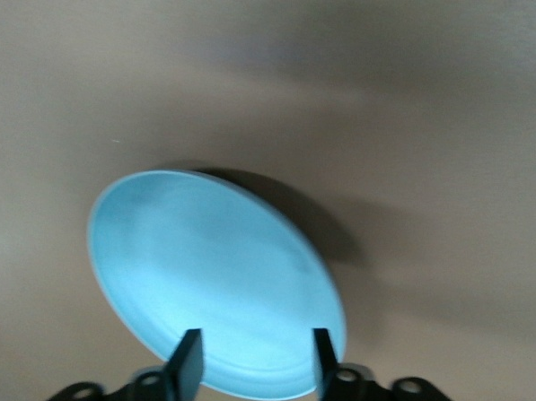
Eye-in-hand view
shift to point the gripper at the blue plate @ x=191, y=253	left: 5.5 cm, up: 2.1 cm
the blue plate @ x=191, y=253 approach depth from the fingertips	10.1 cm
